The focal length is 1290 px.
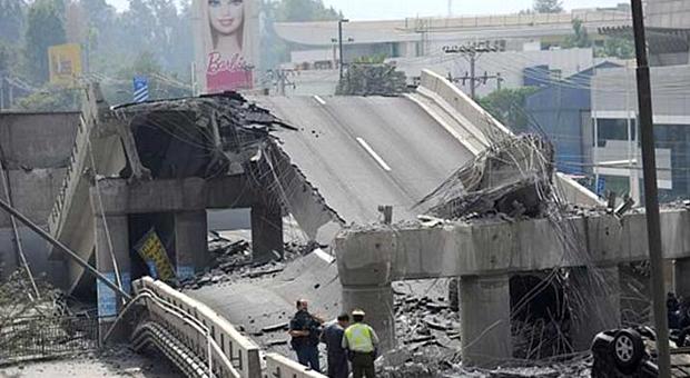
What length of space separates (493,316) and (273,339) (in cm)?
469

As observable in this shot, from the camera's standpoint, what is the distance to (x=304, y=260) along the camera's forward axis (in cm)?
3088

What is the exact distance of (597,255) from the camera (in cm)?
2380

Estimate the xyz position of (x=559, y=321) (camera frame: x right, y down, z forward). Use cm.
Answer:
(400, 248, 2416)

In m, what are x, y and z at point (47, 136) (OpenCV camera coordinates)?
(-11.84, -2.10, 51.44)

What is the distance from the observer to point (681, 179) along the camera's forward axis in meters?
57.2

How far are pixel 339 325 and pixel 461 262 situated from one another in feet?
16.0

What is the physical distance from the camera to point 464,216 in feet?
76.2

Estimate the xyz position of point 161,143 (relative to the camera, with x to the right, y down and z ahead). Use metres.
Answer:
(-5.69, -1.40, 40.19)

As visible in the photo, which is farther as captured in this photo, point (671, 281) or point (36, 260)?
point (36, 260)

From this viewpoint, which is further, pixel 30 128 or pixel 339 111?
pixel 30 128

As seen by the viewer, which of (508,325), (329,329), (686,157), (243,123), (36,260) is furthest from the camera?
(686,157)

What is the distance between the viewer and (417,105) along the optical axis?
41.3 metres

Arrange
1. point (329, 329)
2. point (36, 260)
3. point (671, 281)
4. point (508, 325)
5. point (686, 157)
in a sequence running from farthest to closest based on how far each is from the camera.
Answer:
1. point (686, 157)
2. point (36, 260)
3. point (671, 281)
4. point (508, 325)
5. point (329, 329)

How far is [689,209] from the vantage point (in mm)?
25188

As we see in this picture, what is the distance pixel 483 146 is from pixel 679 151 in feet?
76.2

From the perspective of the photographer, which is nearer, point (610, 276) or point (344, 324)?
point (344, 324)

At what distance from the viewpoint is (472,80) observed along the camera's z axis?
6700 cm

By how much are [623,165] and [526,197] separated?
115 feet

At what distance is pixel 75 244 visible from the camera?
42.6m

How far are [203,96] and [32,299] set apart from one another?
803 centimetres

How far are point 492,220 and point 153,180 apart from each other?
17.7 meters

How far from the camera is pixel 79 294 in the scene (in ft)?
146
